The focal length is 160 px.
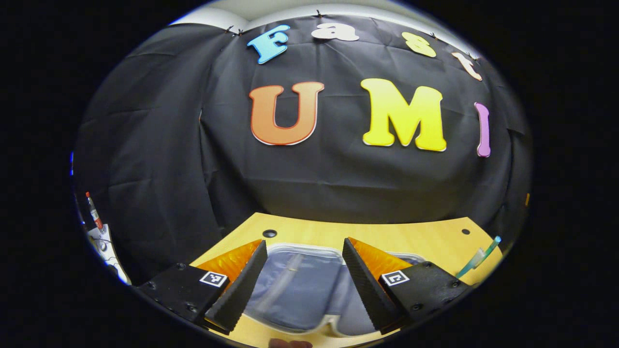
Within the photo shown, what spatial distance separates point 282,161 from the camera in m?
0.577

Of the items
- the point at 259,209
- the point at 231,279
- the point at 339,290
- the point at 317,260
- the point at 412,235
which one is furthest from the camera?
the point at 259,209

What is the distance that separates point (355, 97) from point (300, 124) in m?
0.235

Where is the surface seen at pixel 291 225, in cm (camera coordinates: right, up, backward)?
(-6.1, -21.3, -55.9)

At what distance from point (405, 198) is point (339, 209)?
10.40 inches

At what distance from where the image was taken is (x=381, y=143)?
0.487m

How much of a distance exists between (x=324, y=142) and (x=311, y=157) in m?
0.078

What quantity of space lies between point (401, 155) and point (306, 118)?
379 millimetres

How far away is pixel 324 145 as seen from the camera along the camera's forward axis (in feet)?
1.752

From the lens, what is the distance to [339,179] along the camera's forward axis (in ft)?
1.789

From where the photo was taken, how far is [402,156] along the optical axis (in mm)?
477

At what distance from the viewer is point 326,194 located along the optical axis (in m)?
0.567

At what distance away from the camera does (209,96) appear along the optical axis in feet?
1.775

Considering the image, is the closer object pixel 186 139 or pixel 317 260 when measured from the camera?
pixel 317 260

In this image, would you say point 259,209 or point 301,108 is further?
point 259,209

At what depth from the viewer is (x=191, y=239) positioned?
53.1 cm

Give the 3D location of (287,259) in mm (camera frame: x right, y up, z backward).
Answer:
(-47, -220, -311)

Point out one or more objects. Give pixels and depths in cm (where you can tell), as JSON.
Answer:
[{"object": "small white suitcase", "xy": [300, 285], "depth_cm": 23.8}, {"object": "blue-capped bottle", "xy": [477, 257]}, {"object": "wooden table", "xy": [416, 239], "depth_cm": 41.6}]
